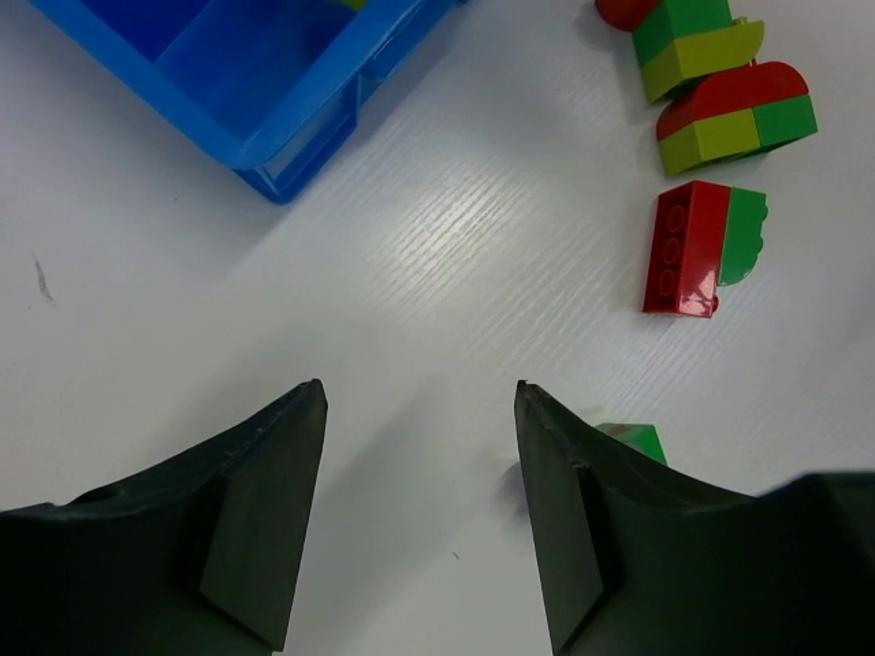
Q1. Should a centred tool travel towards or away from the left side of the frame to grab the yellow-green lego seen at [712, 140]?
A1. Away from

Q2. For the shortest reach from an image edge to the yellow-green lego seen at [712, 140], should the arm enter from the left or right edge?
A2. Right

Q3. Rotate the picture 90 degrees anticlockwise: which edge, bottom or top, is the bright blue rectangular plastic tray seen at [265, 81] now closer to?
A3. Bottom

